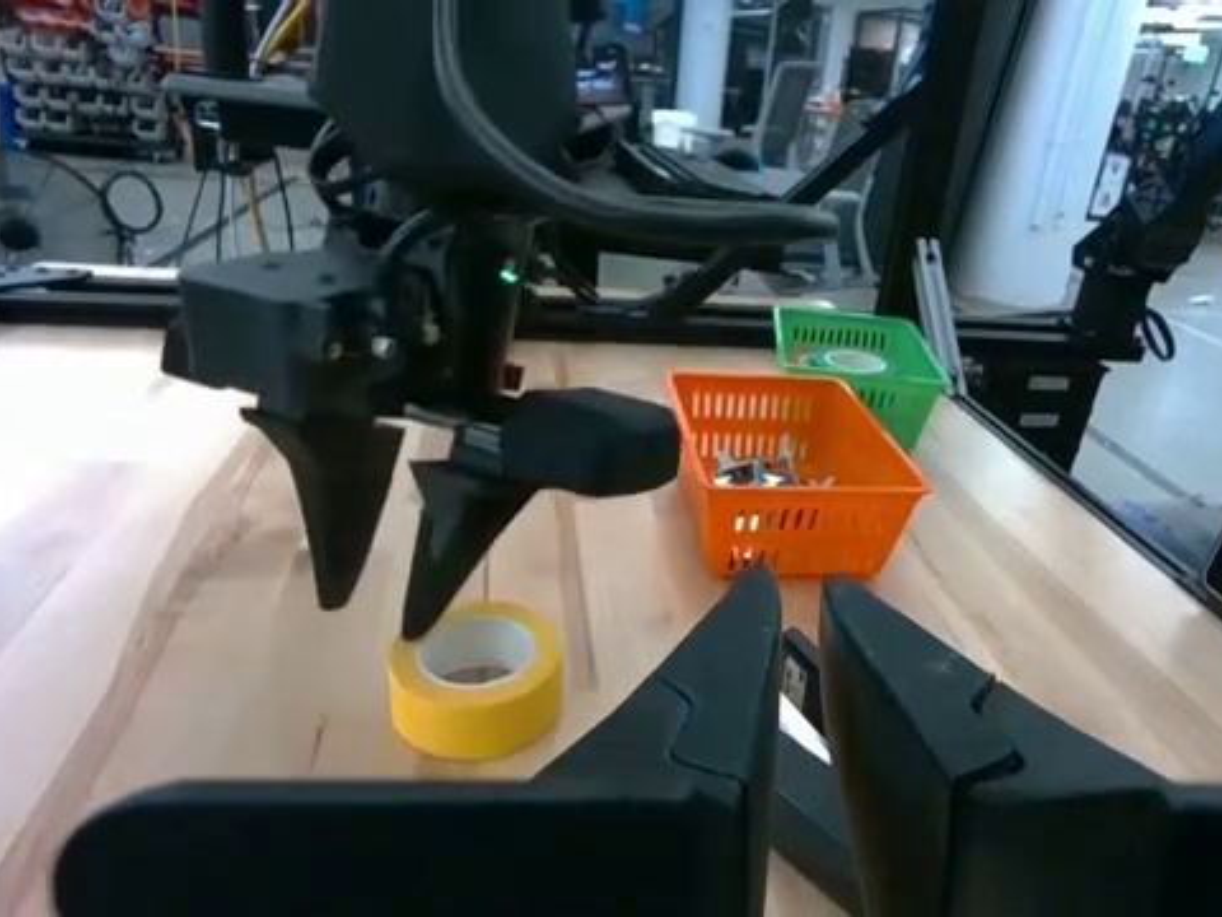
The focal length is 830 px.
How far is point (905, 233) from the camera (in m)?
0.738
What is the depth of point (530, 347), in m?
0.658
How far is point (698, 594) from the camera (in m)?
0.392
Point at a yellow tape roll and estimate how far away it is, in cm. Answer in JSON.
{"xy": [477, 686], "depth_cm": 29.0}
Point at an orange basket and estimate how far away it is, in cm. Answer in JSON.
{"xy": [780, 520], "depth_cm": 38.6}
